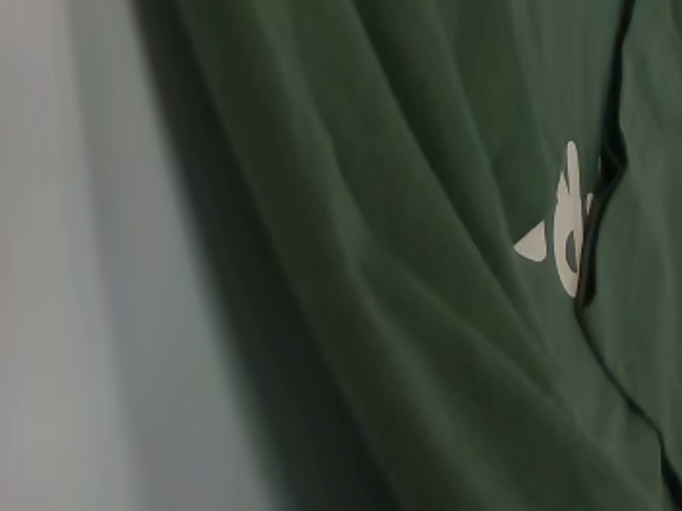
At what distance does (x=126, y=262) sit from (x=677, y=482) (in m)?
0.294

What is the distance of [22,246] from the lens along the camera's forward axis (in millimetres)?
160

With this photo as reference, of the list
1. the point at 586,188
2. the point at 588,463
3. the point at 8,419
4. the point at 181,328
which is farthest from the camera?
the point at 586,188

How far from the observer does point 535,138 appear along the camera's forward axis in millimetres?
308

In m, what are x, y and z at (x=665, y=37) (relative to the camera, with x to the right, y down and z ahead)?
(0.131, -0.088, 0.475)

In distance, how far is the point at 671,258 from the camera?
0.435 meters

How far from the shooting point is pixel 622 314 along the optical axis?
0.383 m

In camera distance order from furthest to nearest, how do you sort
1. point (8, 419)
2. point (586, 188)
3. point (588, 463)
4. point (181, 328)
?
point (586, 188) → point (588, 463) → point (181, 328) → point (8, 419)

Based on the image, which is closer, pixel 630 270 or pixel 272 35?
pixel 272 35

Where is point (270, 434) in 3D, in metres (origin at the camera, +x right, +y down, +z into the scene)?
(-0.012, 0.031, 0.202)

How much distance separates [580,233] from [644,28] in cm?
12.4

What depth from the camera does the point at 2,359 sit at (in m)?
0.154

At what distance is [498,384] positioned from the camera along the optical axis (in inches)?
8.98

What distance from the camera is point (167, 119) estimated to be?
191mm

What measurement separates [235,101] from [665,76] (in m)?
0.309

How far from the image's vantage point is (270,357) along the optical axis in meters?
0.205

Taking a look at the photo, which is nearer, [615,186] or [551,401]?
[551,401]

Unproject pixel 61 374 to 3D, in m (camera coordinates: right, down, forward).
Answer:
(-0.038, 0.016, 0.162)

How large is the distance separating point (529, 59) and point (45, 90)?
181mm

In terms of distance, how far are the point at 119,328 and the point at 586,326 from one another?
21.5 centimetres

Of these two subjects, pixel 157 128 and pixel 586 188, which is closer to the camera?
pixel 157 128

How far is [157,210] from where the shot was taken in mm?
185

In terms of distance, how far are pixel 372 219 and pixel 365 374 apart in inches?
1.31
